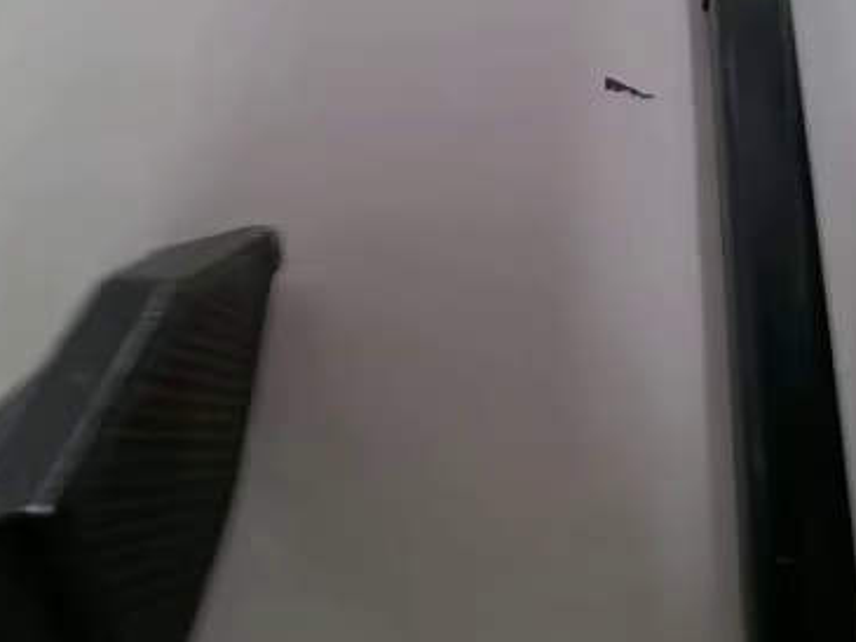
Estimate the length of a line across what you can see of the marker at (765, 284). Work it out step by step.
Real size ~ 1.0 cm
Endpoints: (725, 289), (823, 278)
Size in pixels = sqrt((823 - 725)**2 + (289 - 278)**2) = 99 px
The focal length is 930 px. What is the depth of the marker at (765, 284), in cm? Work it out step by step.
Distance from the camera = focal length * real size / size in pixels = 930 * 1.0 / 99 = 9.4 cm
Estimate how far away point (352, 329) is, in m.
0.106
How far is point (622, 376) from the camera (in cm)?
10.2
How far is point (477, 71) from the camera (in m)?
0.123
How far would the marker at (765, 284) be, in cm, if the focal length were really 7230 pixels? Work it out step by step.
Distance from the camera = focal length * real size / size in pixels = 7230 * 1.0 / 99 = 73.0 cm
